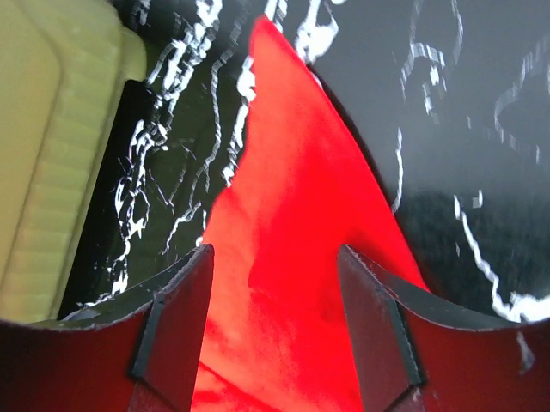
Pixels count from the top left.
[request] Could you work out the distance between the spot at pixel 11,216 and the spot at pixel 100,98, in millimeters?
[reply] 104 millimeters
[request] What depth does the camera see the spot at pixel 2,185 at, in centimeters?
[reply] 21.6 centimeters
